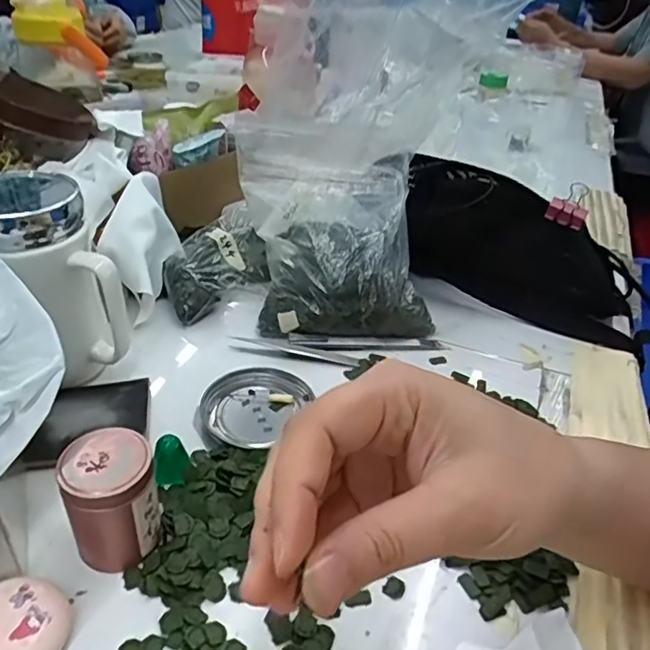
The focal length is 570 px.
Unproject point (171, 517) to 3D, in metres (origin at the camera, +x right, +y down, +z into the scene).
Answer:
(-0.086, 0.108, 0.322)

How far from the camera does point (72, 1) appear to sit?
0.79 meters

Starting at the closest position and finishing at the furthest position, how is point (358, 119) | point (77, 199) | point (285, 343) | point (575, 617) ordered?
point (575, 617) < point (77, 199) < point (285, 343) < point (358, 119)

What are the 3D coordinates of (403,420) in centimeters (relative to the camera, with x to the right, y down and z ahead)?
(2.6, 3.2, 19.2)

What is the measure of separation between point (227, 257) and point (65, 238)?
0.540ft

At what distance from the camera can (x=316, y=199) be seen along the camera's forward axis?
503mm

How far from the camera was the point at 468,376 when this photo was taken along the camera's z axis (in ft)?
1.50

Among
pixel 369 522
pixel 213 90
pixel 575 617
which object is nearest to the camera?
pixel 369 522

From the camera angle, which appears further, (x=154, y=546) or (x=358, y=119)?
(x=358, y=119)

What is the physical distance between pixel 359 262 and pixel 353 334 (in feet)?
0.19

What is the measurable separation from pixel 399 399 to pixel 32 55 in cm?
84.6

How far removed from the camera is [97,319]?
39.9 cm

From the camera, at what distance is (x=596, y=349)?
19.71 inches

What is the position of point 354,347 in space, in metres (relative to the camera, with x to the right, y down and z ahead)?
(0.025, 0.019, 0.474)

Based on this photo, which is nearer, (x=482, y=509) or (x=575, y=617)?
(x=482, y=509)

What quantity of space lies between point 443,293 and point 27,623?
1.389ft

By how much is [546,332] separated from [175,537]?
1.193 ft

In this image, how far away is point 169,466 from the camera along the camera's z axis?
0.35 metres

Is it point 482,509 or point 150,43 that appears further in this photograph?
point 150,43

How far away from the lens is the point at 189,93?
90.3 centimetres

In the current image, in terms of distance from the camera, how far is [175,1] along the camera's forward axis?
80.91 inches

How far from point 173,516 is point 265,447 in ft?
0.25

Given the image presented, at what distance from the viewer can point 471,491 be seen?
17.8 cm
